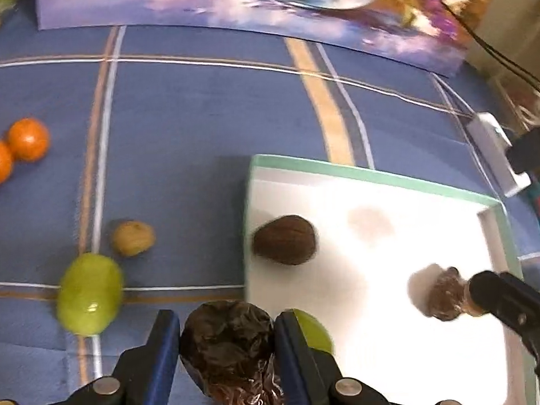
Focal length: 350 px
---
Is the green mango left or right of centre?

Left.

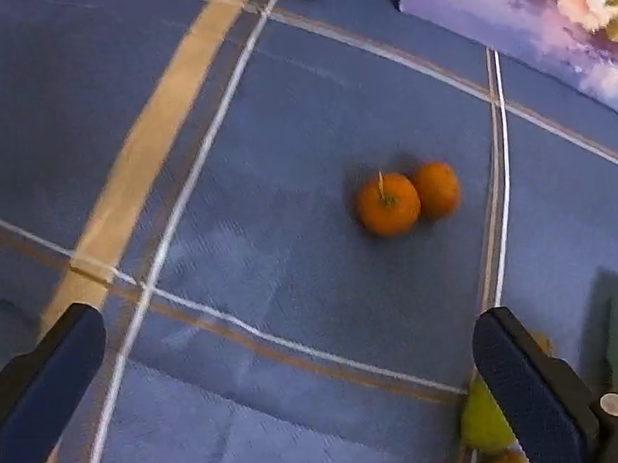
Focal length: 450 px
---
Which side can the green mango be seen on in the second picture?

Right.

